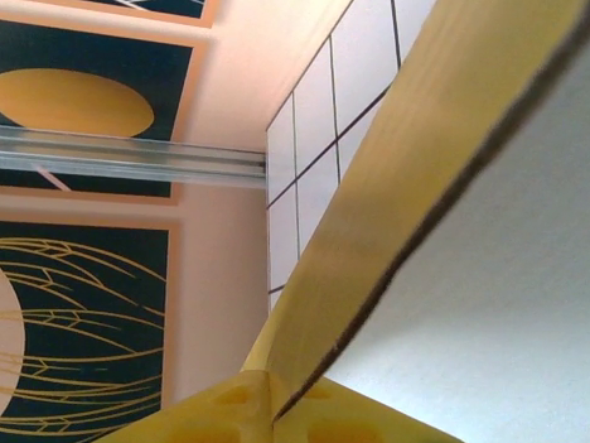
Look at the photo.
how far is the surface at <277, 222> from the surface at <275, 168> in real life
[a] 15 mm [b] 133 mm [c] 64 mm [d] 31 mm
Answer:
[c]
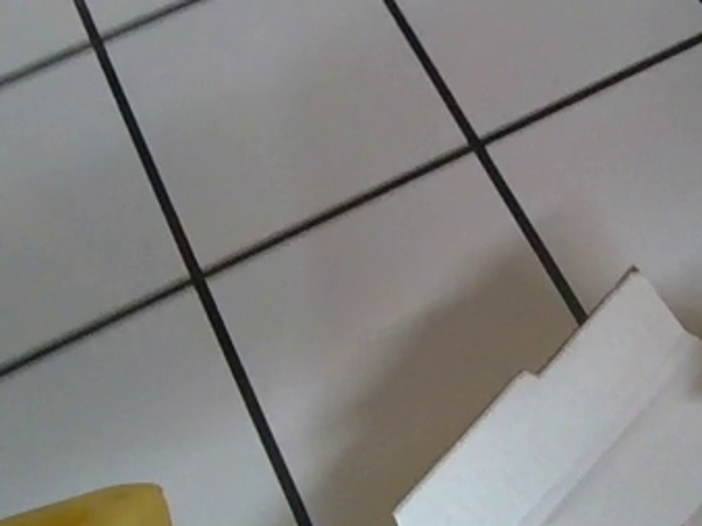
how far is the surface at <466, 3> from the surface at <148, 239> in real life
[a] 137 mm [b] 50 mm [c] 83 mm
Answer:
[a]
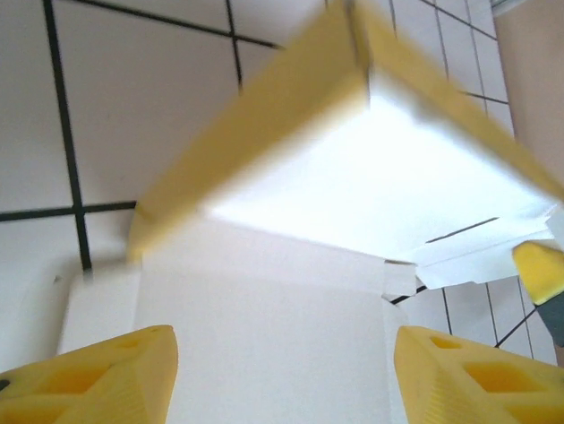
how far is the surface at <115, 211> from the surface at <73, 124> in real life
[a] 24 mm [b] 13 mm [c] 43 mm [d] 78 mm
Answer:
[c]
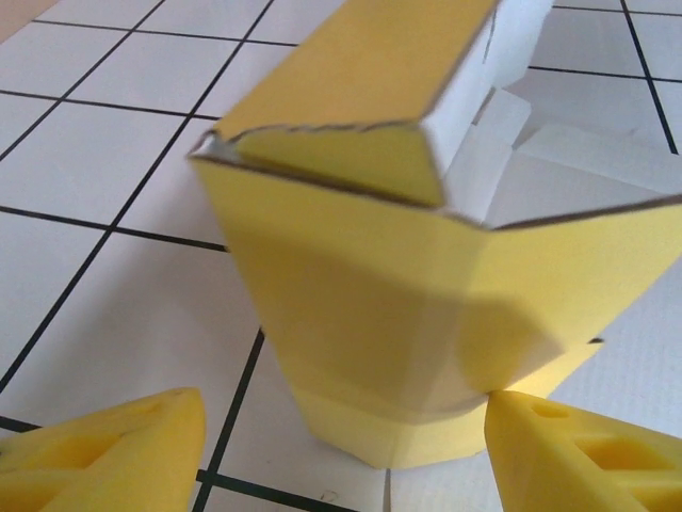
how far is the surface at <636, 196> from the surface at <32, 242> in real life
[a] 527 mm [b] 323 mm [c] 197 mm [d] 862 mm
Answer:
[b]
